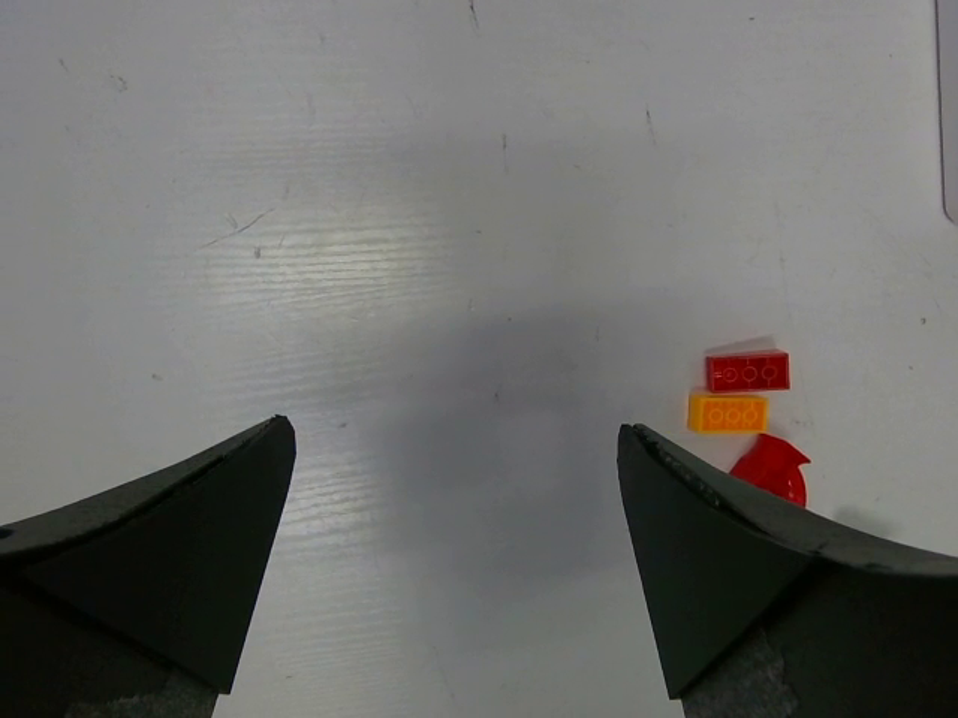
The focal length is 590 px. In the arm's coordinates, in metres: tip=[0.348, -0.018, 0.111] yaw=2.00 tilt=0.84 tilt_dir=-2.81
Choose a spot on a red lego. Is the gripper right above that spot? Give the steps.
Red lego: at (759, 370)
Going straight down, the gripper lands at: (439, 391)
Gap right in the picture ≈ 0.139 m
Gap up in the picture ≈ 0.011 m
Picture right, in the arm's axes = (cos(yaw), sin(yaw)) = (cos(2.00), sin(2.00)) = (-0.416, 0.909)
Picture up, in the arm's axes = (-sin(yaw), cos(yaw)) = (-0.909, -0.416)
Move = gap right * picture right + gap up * picture up = 0.139 * (-0.416, 0.909) + 0.011 * (-0.909, -0.416) = (-0.068, 0.122) m
Goal = tip + move = (0.348, -0.018) + (-0.068, 0.122) = (0.280, 0.104) m
Distance to move = sqrt((-0.068)^2 + 0.122^2) = 0.140 m
Lined up (within 0.02 m)? 0.140 >= 0.02, so no
